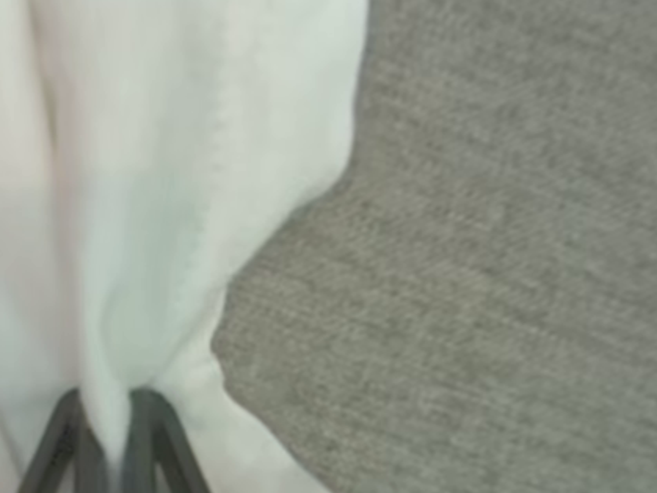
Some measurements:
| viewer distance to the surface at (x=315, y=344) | 103 mm |
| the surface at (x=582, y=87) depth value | 117 mm |
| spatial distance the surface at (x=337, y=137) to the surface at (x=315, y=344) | 26 mm |
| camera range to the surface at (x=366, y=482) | 104 mm |
